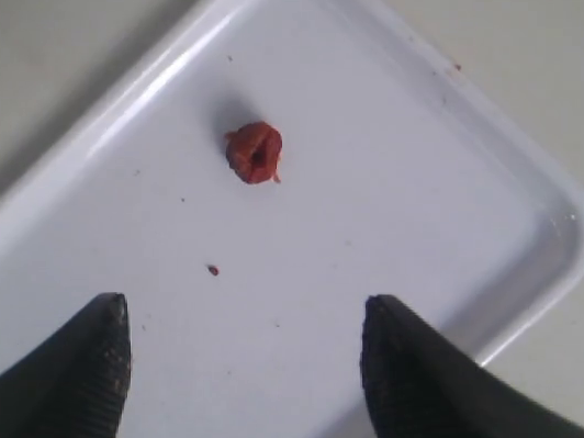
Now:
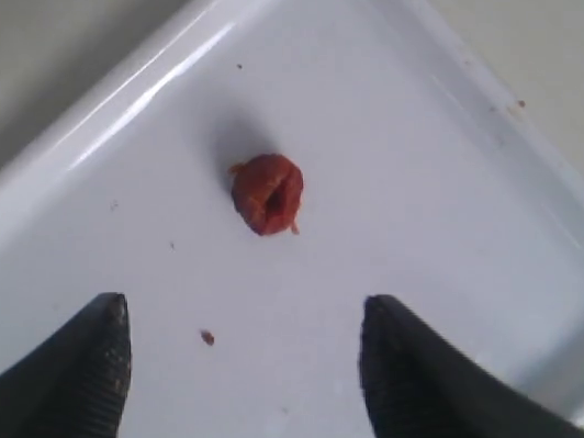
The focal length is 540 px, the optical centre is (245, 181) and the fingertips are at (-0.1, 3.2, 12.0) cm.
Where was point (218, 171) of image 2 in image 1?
[215, 138]
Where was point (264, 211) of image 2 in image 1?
[249, 164]
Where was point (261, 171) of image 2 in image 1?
[248, 135]
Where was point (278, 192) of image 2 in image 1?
[260, 149]
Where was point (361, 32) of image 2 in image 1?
[325, 25]
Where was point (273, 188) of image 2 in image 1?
[256, 146]
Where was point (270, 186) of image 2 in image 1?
[253, 144]
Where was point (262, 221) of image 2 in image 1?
[249, 171]
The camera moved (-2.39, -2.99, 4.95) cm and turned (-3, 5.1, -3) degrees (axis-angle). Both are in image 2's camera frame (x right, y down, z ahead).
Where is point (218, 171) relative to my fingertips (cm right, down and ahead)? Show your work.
Same point in image 1: (215, 138)
Lens distortion: small
Without the rotation = (215, 138) rotated by (3, -5.1, 3) degrees = (169, 106)
Disparity in y = 106 - 171 = -65 px
Pixels from centre = 106 - 181 = -75 px
Depth = (focal length * move down - pixels from centre * move ahead) / disparity = (540 * (-2.99) - (-75) * 4.95) / (-65) = (-1614.6 - (-371.25)) / (-65) = -1243.35 / (-65) = 19.1 cm
Right of the camera = (x - centre x) * depth / focal length = (218 - 245) * 19.1 / 540 = -1.0 cm
Down from the camera = (y - centre y) * depth / focal length = (171 - 181) * 19.1 / 540 = -0.4 cm
Offset = (right, down, depth) - fingertips = (-1.0, -0.4, 19.1) - (-0.1, 3.2, 12.0) = (-0.9, -3.6, 7.1) cm
Between the fingers? no
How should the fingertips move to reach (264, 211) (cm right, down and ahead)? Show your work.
Same point in image 1: (249, 164)
Lens distortion: small
Without the rotation = (249, 164) rotated by (3, -5.1, 3) degrees = (202, 134)
Disparity in y = 134 - 211 = -77 px
Pixels from centre = 134 - 181 = -47 px
Depth = (focal length * move down - pixels from centre * move ahead) / disparity = (540 * (-2.99) - (-47) * 4.95) / (-77) = (-1614.6 - (-232.65)) / (-77) = -1381.95 / (-77) = 17.9 cm
Right of the camera = (x - centre x) * depth / focal length = (264 - 245) * 17.9 / 540 = 0.6 cm
Down from the camera = (y - centre y) * depth / focal length = (211 - 181) * 17.9 / 540 = 1.0 cm
Offset = (right, down, depth) - fingertips = (0.6, 1.0, 17.9) - (-0.1, 3.2, 12.0) = (0.7, -2.2, 5.9) cm
Between the fingers? no
